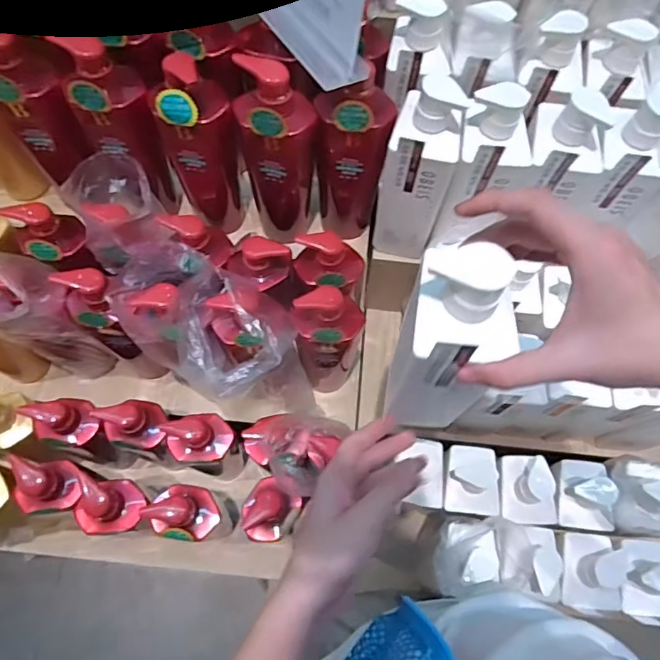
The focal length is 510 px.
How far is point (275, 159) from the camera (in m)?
0.568
